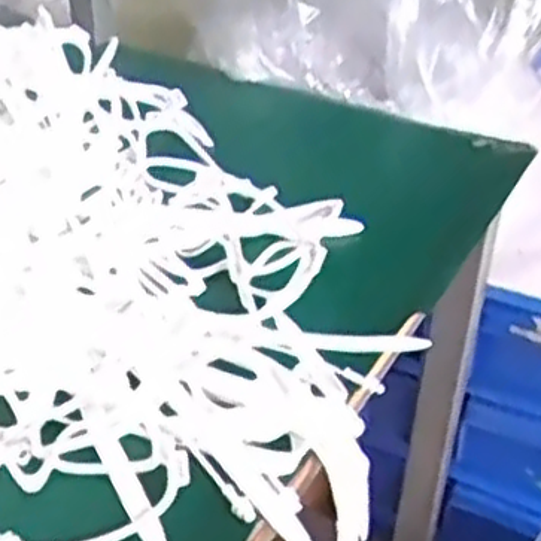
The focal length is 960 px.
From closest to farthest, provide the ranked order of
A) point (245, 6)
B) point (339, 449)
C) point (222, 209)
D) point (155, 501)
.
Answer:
point (155, 501) → point (339, 449) → point (222, 209) → point (245, 6)

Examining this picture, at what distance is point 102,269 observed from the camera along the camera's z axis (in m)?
0.643

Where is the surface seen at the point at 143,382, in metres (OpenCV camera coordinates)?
(-0.077, 0.068, 0.583)

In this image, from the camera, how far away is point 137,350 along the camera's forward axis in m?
0.594

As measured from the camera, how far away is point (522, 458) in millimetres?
1083

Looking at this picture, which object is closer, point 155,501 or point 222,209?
point 155,501

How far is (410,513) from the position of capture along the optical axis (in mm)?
1167

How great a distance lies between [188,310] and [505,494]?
62.4cm

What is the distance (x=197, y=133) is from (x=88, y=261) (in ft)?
0.756

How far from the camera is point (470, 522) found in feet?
3.761

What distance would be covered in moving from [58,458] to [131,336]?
0.100 metres

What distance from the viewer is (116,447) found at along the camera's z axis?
1.780 ft

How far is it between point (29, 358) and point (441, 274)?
0.323 meters

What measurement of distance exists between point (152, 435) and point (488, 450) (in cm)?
66.1

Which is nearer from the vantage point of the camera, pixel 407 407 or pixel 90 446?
pixel 90 446

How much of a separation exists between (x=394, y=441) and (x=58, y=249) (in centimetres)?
58.3

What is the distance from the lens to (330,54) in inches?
40.62

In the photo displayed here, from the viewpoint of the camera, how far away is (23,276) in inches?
24.31

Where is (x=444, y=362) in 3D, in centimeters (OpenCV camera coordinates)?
(18.5, 9.8, 102.8)

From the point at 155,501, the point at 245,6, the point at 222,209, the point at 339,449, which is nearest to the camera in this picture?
the point at 155,501

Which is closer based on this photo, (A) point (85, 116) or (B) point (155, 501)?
(B) point (155, 501)

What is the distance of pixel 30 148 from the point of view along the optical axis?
0.690 metres

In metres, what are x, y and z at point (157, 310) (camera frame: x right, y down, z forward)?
(-0.074, 0.026, 0.629)
